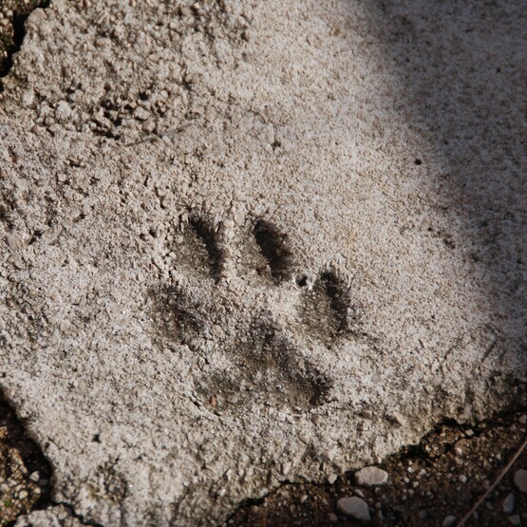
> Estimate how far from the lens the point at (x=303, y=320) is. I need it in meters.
That's 0.300 meters.
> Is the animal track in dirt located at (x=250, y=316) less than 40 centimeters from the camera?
yes
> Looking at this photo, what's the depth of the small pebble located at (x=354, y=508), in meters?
Estimated at 0.284 meters.
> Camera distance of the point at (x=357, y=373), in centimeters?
Roughly 29.6 centimeters.
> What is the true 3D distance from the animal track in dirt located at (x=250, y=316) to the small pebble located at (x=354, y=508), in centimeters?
Somewhere around 7.1 centimeters.
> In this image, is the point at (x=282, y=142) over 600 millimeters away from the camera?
no
